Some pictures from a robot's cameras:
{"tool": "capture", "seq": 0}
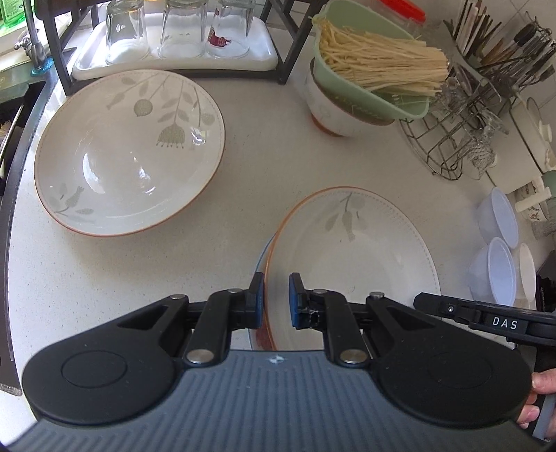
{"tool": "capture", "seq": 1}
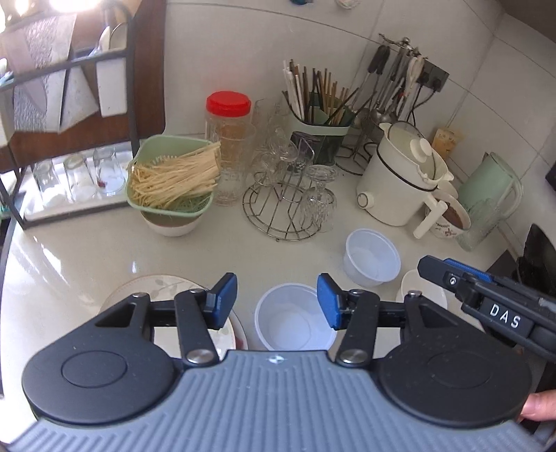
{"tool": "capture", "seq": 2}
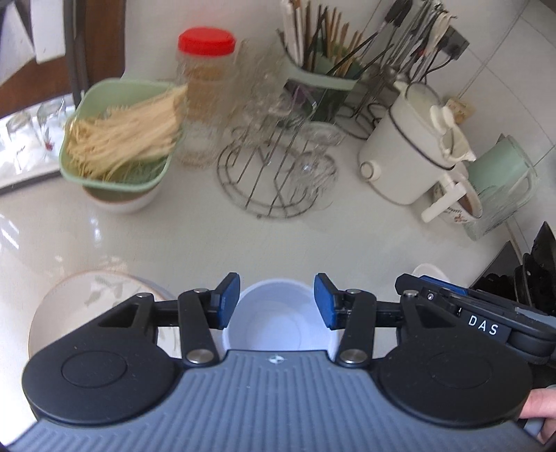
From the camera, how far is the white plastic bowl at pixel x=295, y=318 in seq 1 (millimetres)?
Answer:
387
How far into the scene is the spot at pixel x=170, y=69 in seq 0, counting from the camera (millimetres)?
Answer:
256
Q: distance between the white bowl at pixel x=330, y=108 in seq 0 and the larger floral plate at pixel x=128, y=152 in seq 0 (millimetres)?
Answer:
204
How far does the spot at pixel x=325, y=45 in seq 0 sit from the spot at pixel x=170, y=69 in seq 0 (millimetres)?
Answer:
182
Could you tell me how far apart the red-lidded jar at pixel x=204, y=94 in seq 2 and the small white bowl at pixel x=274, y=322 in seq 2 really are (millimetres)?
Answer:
307
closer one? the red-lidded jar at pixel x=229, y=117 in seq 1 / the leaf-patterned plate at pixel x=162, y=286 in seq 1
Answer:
leaf-patterned plate
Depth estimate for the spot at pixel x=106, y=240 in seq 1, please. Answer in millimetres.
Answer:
386
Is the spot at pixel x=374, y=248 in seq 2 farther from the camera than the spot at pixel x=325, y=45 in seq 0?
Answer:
Yep
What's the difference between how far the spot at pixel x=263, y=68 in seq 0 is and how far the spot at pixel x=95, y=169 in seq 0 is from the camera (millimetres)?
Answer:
92
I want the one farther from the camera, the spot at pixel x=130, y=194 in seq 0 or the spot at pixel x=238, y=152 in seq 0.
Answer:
spot at pixel x=238, y=152 in seq 0
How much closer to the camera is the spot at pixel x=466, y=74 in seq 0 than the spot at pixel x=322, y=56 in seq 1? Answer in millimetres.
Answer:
216
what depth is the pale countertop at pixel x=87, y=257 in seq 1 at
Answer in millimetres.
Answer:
354
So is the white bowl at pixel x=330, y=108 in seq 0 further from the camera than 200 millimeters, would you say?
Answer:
Yep
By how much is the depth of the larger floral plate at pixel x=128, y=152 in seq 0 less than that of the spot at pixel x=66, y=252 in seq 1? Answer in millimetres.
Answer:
126
